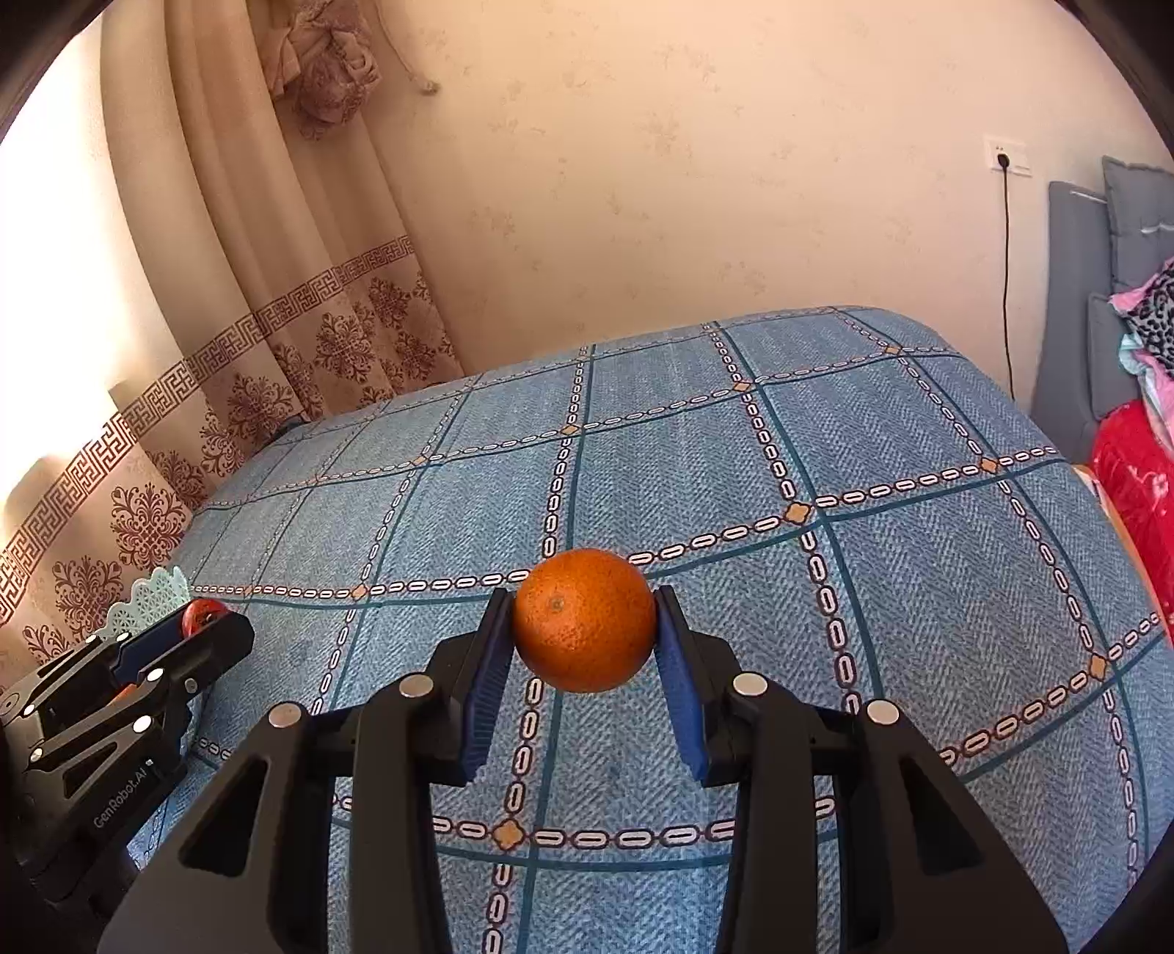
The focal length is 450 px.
Question: What width must the gripper clear to close on the orange at (585, 610)?
[a] 0.034 m
[b] 0.077 m
[c] 0.051 m
Answer: [a]

Question: Now find how far the bed cover at (845, 505) is from the orange at (585, 610).
[a] 0.153 m
[b] 0.099 m
Answer: [a]

Question: What's the camera's distance to the orange at (585, 610)?
[a] 0.057 m
[b] 0.101 m
Answer: [b]

